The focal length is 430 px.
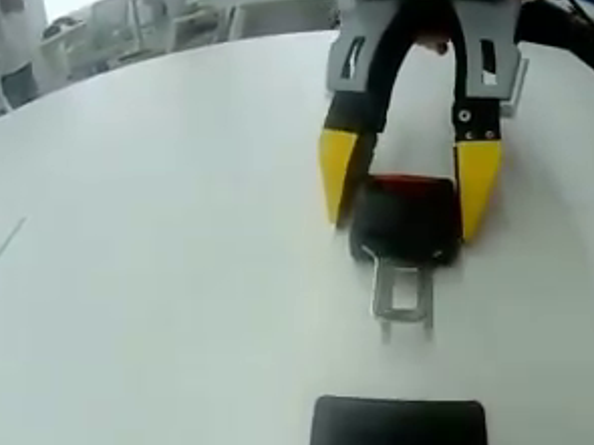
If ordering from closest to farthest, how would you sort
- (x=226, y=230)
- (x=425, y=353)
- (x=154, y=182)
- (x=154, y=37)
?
1. (x=425, y=353)
2. (x=226, y=230)
3. (x=154, y=182)
4. (x=154, y=37)

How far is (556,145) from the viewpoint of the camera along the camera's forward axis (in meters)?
0.279

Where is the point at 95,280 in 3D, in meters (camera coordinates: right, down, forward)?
(-0.116, 0.026, 0.225)

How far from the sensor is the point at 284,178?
27.0cm

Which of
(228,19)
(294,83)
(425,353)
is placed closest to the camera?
(425,353)

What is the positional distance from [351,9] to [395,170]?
105 mm

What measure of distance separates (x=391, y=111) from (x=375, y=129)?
0.426 feet

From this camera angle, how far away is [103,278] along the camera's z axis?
8.85 inches

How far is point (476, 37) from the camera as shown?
19.2cm

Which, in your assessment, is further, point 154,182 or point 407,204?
point 154,182

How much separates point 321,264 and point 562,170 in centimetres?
18.3

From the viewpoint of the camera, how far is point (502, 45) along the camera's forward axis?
186 millimetres

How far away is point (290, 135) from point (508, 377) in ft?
0.769

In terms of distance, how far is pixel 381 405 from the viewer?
103 mm

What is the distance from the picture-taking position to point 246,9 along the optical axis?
71.51 inches

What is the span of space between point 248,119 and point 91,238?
0.163 meters

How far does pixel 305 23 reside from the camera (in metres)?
1.822

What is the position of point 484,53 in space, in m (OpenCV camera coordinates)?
(0.087, -0.091, 0.190)

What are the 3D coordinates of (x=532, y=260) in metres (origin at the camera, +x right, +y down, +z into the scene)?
(0.115, 0.015, 0.186)

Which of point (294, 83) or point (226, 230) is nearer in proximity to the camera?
point (226, 230)

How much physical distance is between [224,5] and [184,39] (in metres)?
0.554

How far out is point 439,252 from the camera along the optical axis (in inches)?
7.16

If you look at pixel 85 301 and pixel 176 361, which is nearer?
pixel 176 361
